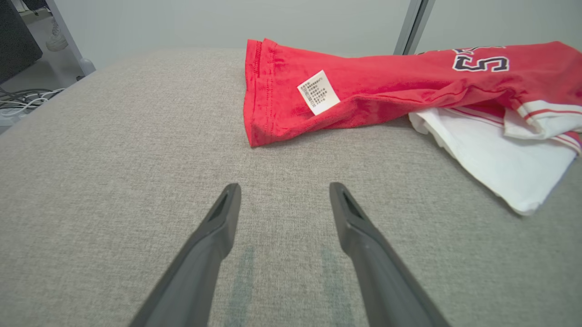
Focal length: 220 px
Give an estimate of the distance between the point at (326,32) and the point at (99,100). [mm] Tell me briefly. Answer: Close to 571 mm.
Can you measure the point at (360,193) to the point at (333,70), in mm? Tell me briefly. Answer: Around 130 mm, point to point.
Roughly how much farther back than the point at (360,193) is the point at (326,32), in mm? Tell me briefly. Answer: 445 mm farther.
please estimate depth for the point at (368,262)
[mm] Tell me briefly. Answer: Around 69 mm.
